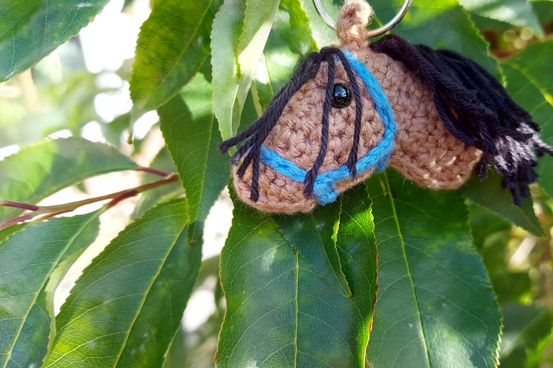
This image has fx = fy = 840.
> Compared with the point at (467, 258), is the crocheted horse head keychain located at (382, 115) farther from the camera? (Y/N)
N.
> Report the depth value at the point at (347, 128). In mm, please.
About 213 mm.
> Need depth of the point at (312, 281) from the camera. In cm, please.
About 23.2 cm.
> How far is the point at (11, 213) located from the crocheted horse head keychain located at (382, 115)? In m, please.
About 0.145 m.
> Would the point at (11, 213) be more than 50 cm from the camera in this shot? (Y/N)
N.
